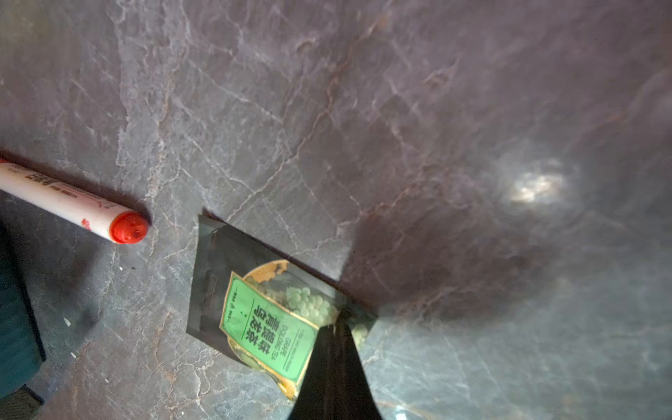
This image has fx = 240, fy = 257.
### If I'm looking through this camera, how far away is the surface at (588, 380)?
Depth: 7.9 centimetres.

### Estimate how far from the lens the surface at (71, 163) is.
I'd estimate 13.2 centimetres.

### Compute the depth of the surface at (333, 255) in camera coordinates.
Looks like 9.6 centimetres.

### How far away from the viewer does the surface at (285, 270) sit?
Somewhere near 10.4 centimetres.

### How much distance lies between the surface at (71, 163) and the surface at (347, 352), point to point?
Looks like 17.4 centimetres.

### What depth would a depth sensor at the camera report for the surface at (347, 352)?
The surface at (347, 352) sits about 7.6 centimetres away.

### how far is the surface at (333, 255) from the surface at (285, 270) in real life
About 2.4 centimetres apart.

